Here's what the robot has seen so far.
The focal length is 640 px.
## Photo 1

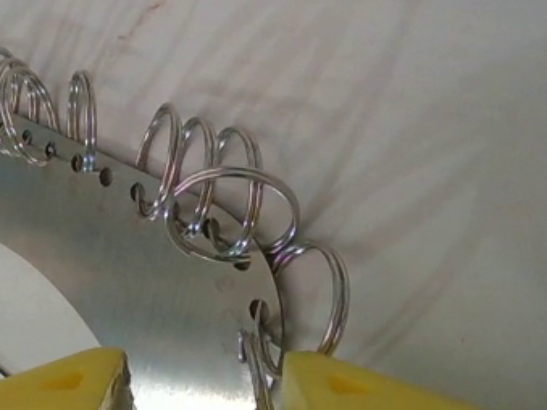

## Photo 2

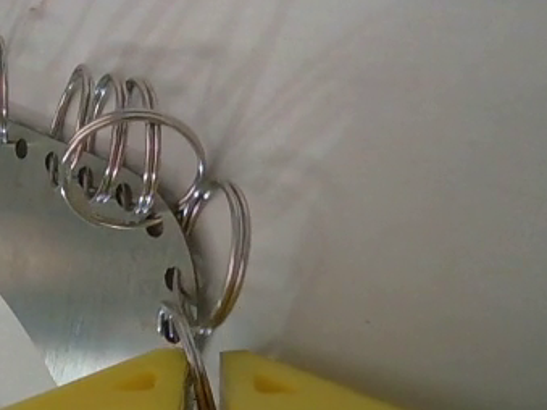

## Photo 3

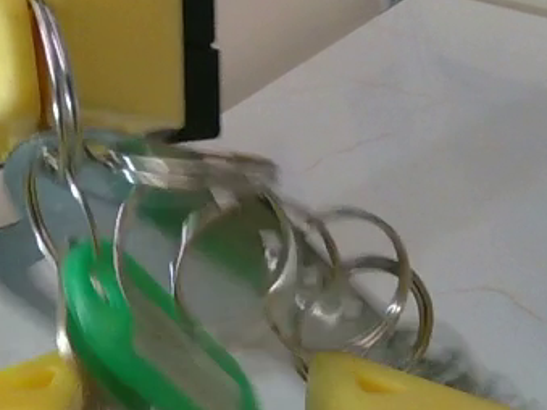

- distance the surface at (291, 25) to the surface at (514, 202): 43 cm
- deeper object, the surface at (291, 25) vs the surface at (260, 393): The surface at (291, 25)
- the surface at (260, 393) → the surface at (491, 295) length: 17 cm
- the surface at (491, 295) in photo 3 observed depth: 46 cm
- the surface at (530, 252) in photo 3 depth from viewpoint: 48 cm
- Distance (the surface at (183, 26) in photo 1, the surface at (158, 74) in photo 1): 1 cm
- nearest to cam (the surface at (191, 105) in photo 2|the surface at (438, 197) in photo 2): The surface at (438, 197) in photo 2
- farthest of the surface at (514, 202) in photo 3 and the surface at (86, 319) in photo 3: The surface at (514, 202) in photo 3
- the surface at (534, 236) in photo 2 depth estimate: 8 cm
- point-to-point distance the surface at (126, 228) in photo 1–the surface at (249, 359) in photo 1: 4 cm
